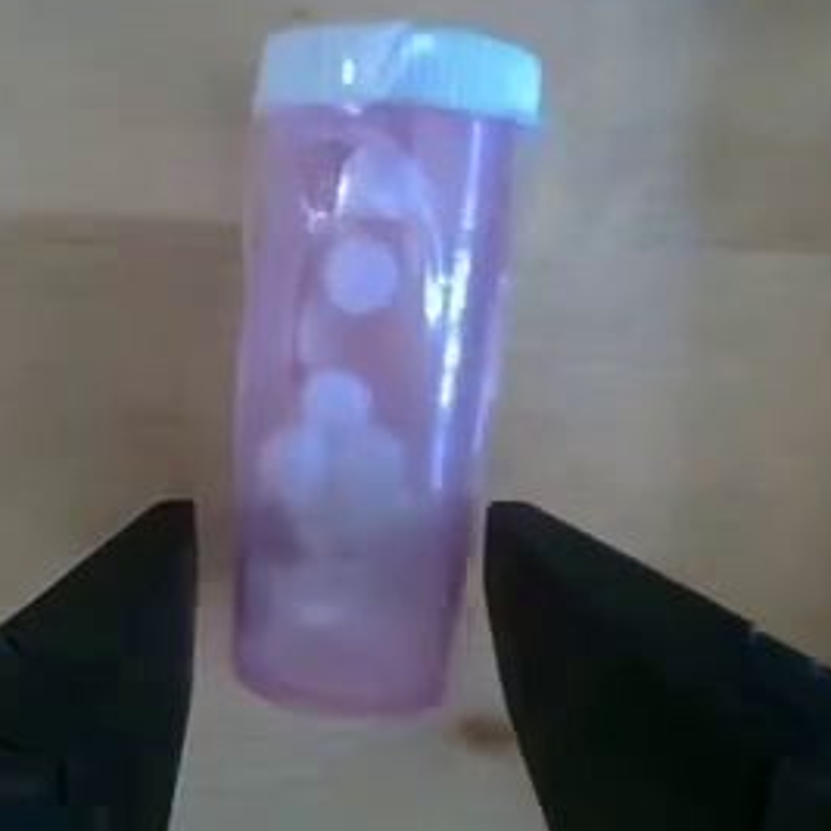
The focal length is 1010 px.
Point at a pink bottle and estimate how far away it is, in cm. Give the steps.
Position in the image: (396, 104)
Endpoints: (347, 712), (404, 27)
Size in the image = sqrt((404 - 347)^2 + (712 - 27)^2) = 687 px
True size ≈ 6.4 cm
Distance = focal length * true size / size in the image = 1010 * 6.4 / 687 = 9.4 cm
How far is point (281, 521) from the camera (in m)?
0.096
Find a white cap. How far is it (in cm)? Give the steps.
Position in the image: (334, 63)
Endpoints: (264, 63), (540, 76)
Size in the image = sqrt((540 - 264)^2 + (76 - 63)^2) = 276 px
True size ≈ 2.6 cm
Distance = focal length * true size / size in the image = 1010 * 2.6 / 276 = 9.5 cm
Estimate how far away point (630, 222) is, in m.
0.109
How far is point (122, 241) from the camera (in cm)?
10.3
